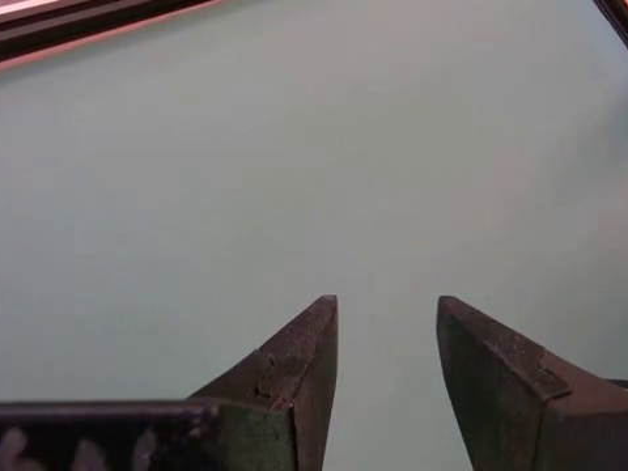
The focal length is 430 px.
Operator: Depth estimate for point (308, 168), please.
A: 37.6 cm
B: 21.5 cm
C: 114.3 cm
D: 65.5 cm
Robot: A
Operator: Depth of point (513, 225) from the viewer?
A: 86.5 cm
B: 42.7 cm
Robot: B
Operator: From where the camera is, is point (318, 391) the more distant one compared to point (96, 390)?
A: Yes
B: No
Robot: B
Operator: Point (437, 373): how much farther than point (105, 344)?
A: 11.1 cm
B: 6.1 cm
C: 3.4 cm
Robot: B
